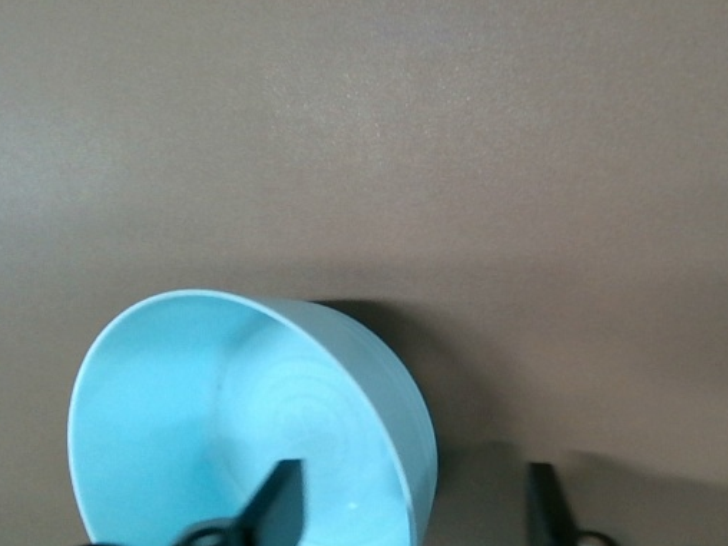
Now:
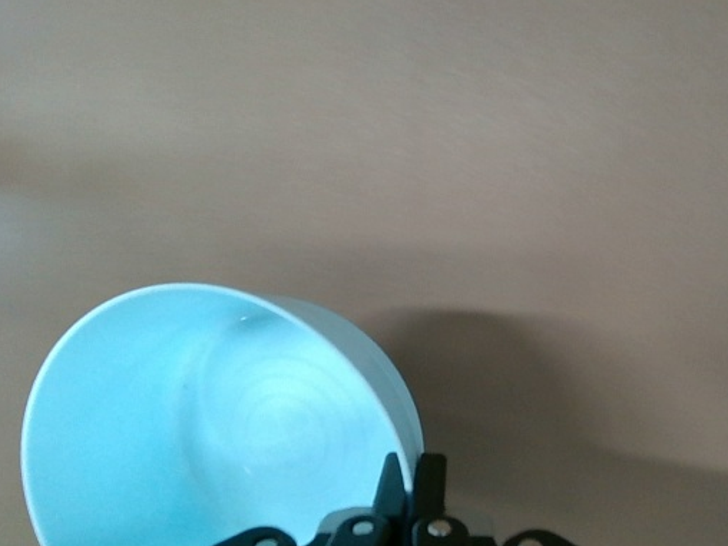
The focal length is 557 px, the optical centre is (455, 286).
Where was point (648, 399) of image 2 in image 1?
[533, 313]
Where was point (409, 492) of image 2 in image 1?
on the gripper
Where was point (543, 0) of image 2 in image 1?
out of view
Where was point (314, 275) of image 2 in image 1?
[159, 220]
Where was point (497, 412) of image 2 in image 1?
hidden
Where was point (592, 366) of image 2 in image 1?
[468, 282]
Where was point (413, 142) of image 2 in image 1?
[250, 45]
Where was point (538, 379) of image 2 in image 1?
[411, 306]
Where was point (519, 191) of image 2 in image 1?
[369, 86]
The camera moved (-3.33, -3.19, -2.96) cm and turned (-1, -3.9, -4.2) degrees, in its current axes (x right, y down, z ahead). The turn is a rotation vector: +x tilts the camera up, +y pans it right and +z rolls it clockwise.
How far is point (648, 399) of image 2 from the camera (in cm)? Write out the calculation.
Same point in image 1: (533, 313)
Lens distortion: small
Without the rotation = (533, 313) rotated by (1, 3.9, 4.2) degrees = (570, 311)
Disparity in y = 311 - 399 = -88 px
Pixels from centre = 311 - 286 = 25 px
Depth = (focal length · move down - pixels from centre · move ahead) / disparity = (557 · (-3.19) - 25 · (-2.96)) / (-88) = (-1776.83 - (-74)) / (-88) = -1702.83 / (-88) = 19.4 cm
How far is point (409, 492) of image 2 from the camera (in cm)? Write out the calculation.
Same point in image 1: it moves with the camera, so can't triangulate
Depth ≈ 13.6 cm
